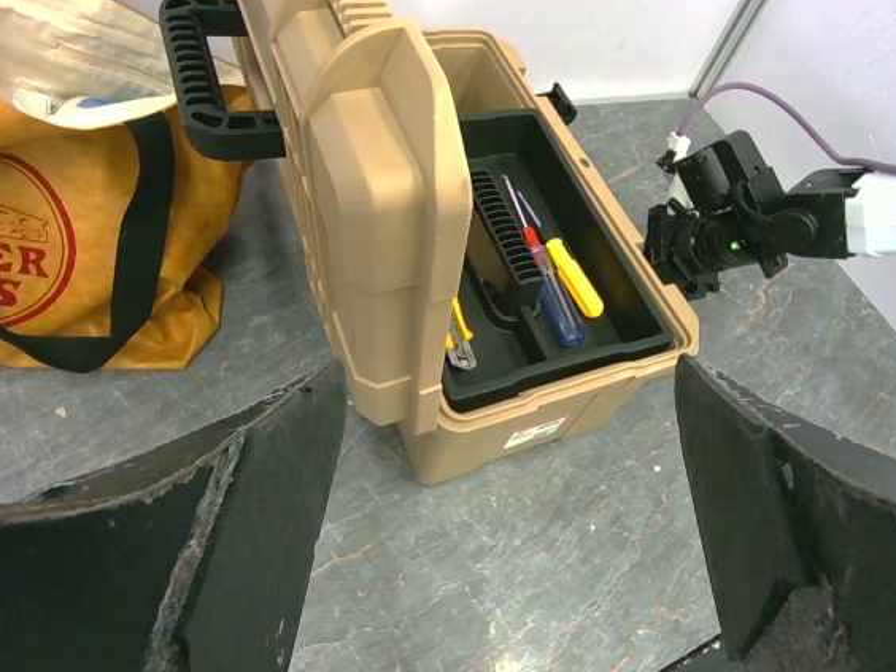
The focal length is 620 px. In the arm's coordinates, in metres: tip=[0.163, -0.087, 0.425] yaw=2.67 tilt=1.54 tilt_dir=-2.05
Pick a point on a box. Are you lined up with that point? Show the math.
Box: at (386, 107)
Spot straight below the gripper: (373, 653)
Gap right in the image ≈ -0.042 m (measured parallel to the ground, though from here the point appears right of the landing spot)
Gap up in the image ≈ 0.122 m
Image right, in the arm's axes = (cos(yaw), sin(yaw)) = (cos(2.67), sin(2.67)) = (-0.891, 0.454)
Image up, in the arm's axes = (-sin(yaw), cos(yaw)) = (-0.454, -0.891)
Move = gap right · image right + gap up · image up = -0.042 · (-0.891, 0.454) + 0.122 · (-0.454, -0.891) = (-0.018, -0.128) m
Goal = tip + move = (0.163, -0.087) + (-0.018, -0.128) = (0.145, -0.215) m
Length of the move = √((-0.018)² + (-0.128)²) = 0.129 m
Lined up (within 0.02 m)? 0.129 ≥ 0.02, so no
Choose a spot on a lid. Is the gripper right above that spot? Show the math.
Lid: at (351, 77)
Spot straight below the gripper: (373, 653)
Gap right in the image ≈ -0.057 m
Gap up in the image ≈ 0.131 m
Image right, in the arm's axes = (cos(yaw), sin(yaw)) = (cos(2.67), sin(2.67)) = (-0.891, 0.454)
Image up, in the arm's axes = (-sin(yaw), cos(yaw)) = (-0.454, -0.891)
Move = gap right · image right + gap up · image up = -0.057 · (-0.891, 0.454) + 0.131 · (-0.454, -0.891) = (-0.009, -0.143) m
Goal = tip + move = (0.163, -0.087) + (-0.009, -0.143) = (0.154, -0.230) m
Length of the move = √((-0.009)² + (-0.143)²) = 0.143 m
Lined up (within 0.02 m)? 0.143 ≥ 0.02, so no
